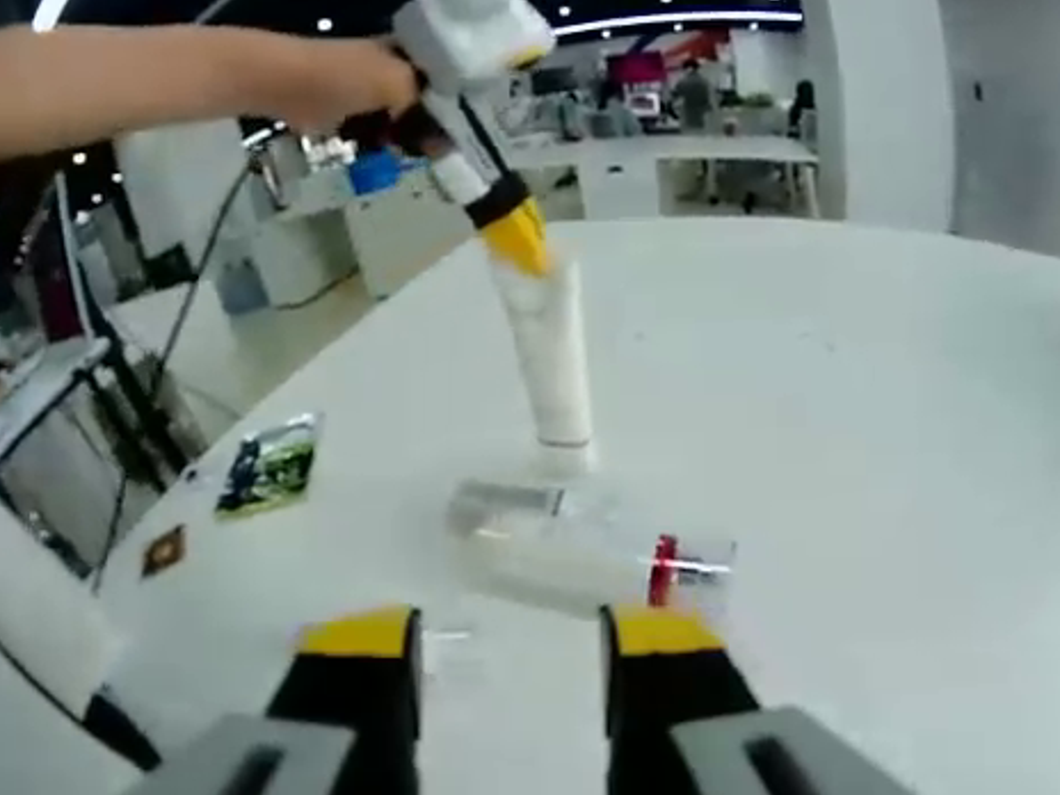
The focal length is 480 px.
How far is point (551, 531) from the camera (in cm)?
30.1
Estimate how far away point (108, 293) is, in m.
3.543
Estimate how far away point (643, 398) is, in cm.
44.5
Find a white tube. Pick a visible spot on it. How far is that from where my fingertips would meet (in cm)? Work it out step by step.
Where the fingertips would meet: at (552, 591), depth ≈ 12.8 cm
White tube: at (542, 304), depth ≈ 30.1 cm
Forward = object depth − fingertip depth = 30.1 − 12.8 = 17.3 cm
Right of the fingertips ≈ 0.8 cm
Down from the fingertips ≈ -11.4 cm
Distance = √(forward² + right² + down²) = √(17.3² + 0.8² + (-11.4)²) = 20.7 cm
